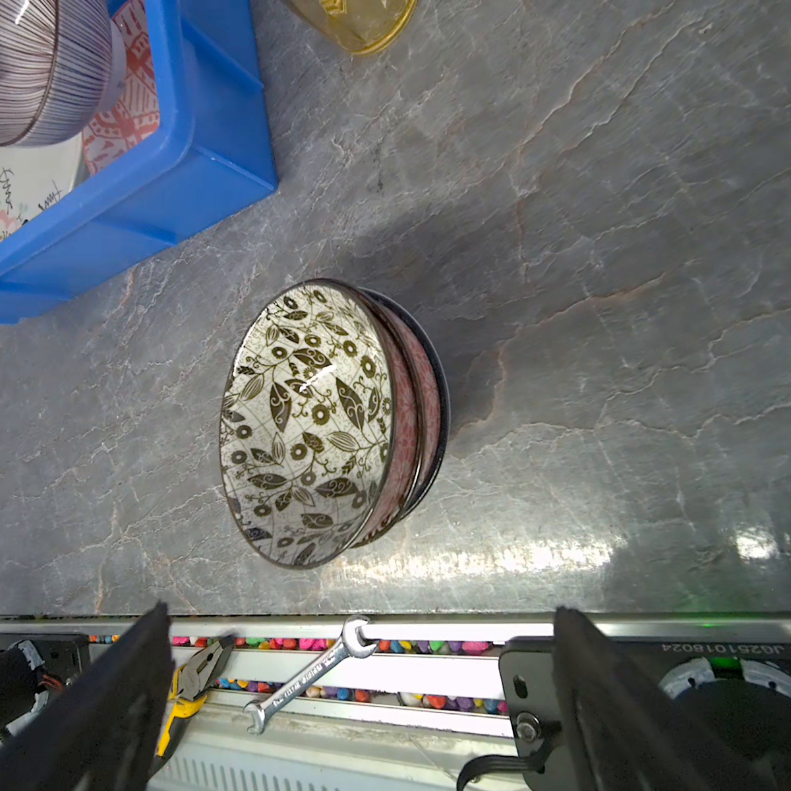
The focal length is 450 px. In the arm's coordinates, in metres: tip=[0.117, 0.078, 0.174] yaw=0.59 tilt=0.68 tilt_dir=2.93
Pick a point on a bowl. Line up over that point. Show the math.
Bowl: at (53, 42)
Where the gripper would land: (507, 479)
Gap right in the picture ≈ -0.235 m
Gap up in the picture ≈ 0.237 m
Picture right, in the arm's axes = (cos(yaw), sin(yaw)) = (cos(0.59), sin(0.59)) = (0.831, 0.556)
Picture up, in the arm's axes = (-sin(yaw), cos(yaw)) = (-0.556, 0.831)
Move = gap right × picture right + gap up × picture up = -0.235 × (0.831, 0.556) + 0.237 × (-0.556, 0.831) = (-0.327, 0.066) m
New position = tip + move = (0.117, 0.078) + (-0.327, 0.066) = (-0.210, 0.144) m
Length of the move = √((-0.327)² + 0.066²) = 0.334 m
Lined up to begin with (within 0.02 m)? 0.334 ≥ 0.02, so no
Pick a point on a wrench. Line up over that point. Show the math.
Wrench: at (348, 646)
Where the gripper would land: (507, 479)
Gap right in the picture ≈ -0.101 m
Gap up in the picture ≈ -0.111 m
Picture right, in the arm's axes = (cos(yaw), sin(yaw)) = (cos(0.59), sin(0.59)) = (0.831, 0.556)
Picture up, in the arm's axes = (-sin(yaw), cos(yaw)) = (-0.556, 0.831)
Move = gap right × picture right + gap up × picture up = -0.101 × (0.831, 0.556) + (-0.111) × (-0.556, 0.831) = (-0.022, -0.148) m
New position = tip + move = (0.117, 0.078) + (-0.022, -0.148) = (0.095, -0.070) m
Length of the move = √((-0.022)² + (-0.148)²) = 0.150 m
Lined up to begin with (within 0.02 m)? 0.150 ≥ 0.02, so no
